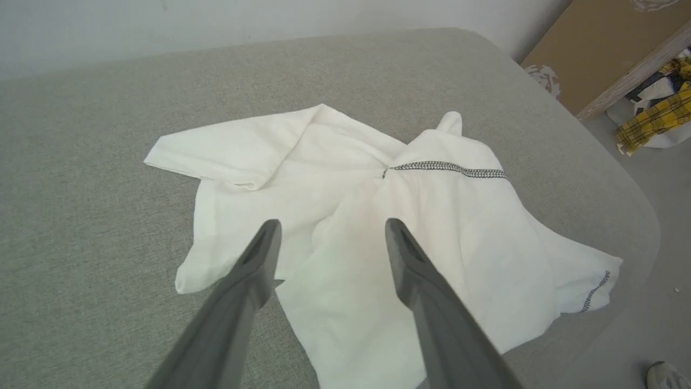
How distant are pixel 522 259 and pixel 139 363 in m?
0.271

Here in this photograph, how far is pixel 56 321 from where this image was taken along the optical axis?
151 millimetres

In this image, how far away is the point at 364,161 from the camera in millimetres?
249

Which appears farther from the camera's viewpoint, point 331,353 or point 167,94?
point 167,94

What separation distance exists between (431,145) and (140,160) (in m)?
0.243

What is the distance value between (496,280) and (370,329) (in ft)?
0.361

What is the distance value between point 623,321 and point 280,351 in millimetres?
347

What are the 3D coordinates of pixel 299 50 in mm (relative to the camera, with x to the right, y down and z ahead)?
(-60, -184, 356)

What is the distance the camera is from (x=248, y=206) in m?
0.211

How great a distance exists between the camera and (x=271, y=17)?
0.459 metres

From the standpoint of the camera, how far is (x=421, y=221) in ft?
0.561

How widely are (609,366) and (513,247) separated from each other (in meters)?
0.175

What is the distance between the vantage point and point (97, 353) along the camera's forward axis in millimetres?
149

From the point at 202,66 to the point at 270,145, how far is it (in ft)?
0.515

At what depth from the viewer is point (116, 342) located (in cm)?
15.3

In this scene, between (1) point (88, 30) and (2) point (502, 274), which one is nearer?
(2) point (502, 274)

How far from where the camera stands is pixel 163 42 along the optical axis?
16.20 inches

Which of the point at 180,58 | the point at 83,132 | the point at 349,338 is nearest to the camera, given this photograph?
the point at 349,338

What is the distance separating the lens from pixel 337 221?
16.7 cm

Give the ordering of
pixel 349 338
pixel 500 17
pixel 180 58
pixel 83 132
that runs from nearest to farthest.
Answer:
1. pixel 349 338
2. pixel 83 132
3. pixel 180 58
4. pixel 500 17

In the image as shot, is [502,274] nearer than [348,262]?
No

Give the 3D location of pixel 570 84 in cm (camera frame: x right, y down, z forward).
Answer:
(69.2, -31.1, 77.4)

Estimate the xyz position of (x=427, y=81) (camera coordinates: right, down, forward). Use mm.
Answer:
(117, -146, 368)
